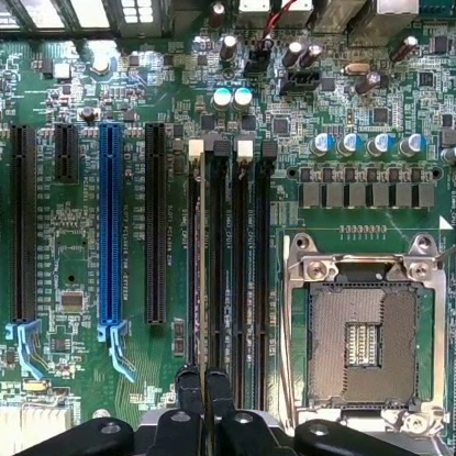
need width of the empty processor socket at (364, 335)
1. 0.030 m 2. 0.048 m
2

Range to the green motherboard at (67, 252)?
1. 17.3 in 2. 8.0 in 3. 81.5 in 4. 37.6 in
2

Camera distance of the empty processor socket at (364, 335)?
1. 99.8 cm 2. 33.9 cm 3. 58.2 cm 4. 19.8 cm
4

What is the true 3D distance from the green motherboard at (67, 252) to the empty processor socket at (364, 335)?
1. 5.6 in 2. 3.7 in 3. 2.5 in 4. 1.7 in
1

